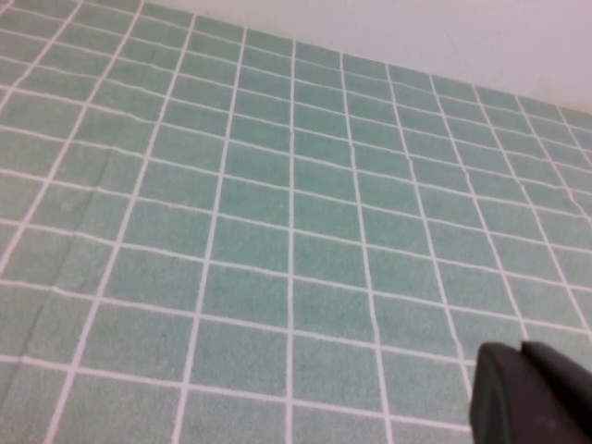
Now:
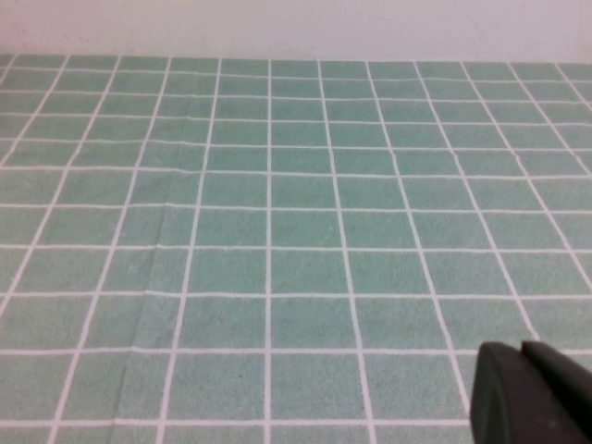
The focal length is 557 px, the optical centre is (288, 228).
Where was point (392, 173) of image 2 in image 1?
[349, 165]
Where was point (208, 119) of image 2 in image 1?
[172, 72]
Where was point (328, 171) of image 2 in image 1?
[287, 150]
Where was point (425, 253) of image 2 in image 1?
[368, 249]
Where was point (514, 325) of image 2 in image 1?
[440, 331]
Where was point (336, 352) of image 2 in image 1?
[266, 328]
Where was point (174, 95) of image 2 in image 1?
[140, 40]
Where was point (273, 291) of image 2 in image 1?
[212, 258]
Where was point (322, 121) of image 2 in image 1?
[288, 100]
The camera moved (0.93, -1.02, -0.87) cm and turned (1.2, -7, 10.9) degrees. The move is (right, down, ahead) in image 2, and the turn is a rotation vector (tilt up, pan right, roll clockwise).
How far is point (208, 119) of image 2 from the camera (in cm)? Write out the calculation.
In image 1: (172, 72)
Lens distortion: small
With the camera's turn undone = (172, 72) rotated by (-1.2, 7, -10.9) degrees = (216, 105)
Shift in y = 105 - 119 = -14 px
Pixels from centre = 105 - 228 = -123 px
Depth = (focal length * move down - pixels from centre * move ahead) / shift = (557 * (-1.02) - (-123) * (-0.87)) / (-14) = (-568.14 - 107.01) / (-14) = -675.15 / (-14) = 48.2 cm
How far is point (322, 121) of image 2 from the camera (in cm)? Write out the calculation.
In image 1: (288, 100)
Lens distortion: small
With the camera's turn undone = (288, 100) rotated by (-1.2, 7, -10.9) degrees = (333, 107)
Shift in y = 107 - 121 = -14 px
Pixels from centre = 107 - 228 = -121 px
Depth = (focal length * move down - pixels from centre * move ahead) / shift = (557 * (-1.02) - (-121) * (-0.87)) / (-14) = (-568.14 - 105.27) / (-14) = -673.41 / (-14) = 48.1 cm
